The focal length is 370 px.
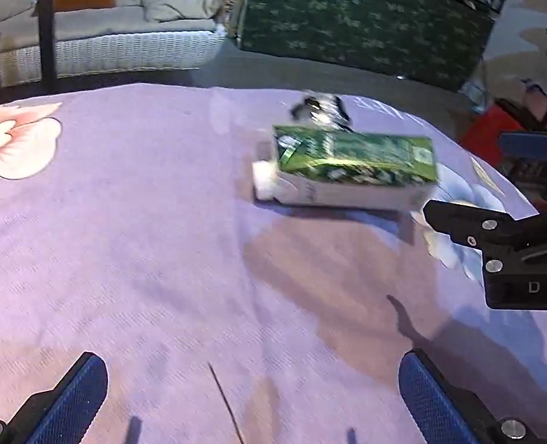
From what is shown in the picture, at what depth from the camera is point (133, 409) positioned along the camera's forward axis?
150 mm

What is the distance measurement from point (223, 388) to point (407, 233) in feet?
0.652

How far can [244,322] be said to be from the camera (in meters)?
0.200

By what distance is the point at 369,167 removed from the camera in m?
0.260

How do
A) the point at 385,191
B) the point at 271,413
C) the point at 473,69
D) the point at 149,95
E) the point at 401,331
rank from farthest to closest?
the point at 473,69
the point at 149,95
the point at 385,191
the point at 401,331
the point at 271,413

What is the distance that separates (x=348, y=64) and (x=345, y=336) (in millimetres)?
2334

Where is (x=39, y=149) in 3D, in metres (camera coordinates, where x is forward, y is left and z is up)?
(0.248, 0.188, 0.063)

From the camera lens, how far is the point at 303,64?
6.665 feet

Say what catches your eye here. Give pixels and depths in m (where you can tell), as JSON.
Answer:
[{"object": "purple flowered bedspread", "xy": [111, 269], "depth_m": 0.201}, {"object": "crumpled clear plastic wrapper", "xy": [322, 110]}, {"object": "green patterned cabinet", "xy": [360, 13], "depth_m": 1.992}, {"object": "white wicker sofa", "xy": [87, 8], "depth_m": 1.215}]

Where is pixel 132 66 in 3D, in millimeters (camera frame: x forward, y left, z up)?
(1109, 474, 546)

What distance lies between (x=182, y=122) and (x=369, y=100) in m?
0.239

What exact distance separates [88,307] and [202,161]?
0.484 ft

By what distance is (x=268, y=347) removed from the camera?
0.193 metres

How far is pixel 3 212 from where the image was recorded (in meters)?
0.205

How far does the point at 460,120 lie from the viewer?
6.723 ft

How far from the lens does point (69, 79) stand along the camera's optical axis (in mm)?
1114

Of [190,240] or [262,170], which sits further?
[262,170]

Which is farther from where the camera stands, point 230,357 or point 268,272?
point 268,272
